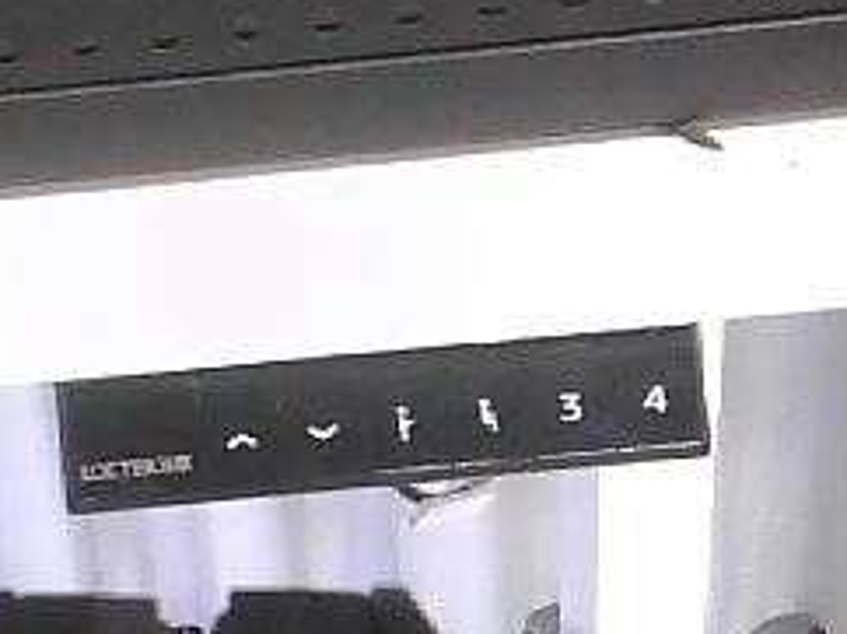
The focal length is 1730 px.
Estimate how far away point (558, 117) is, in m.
0.351
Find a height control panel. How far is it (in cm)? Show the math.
Pixel: (383, 422)
Opposite edges: (60, 450), (701, 388)
Size in the image = √((701 - 60)² + (450 - 388)²) = 644 px
Actual size ≈ 12.8 cm
Distance from the camera = focal length · actual size / size in the image = 1730 · 12.8 / 644 = 34.4 cm
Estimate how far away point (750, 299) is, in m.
0.338
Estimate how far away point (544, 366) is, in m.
0.344
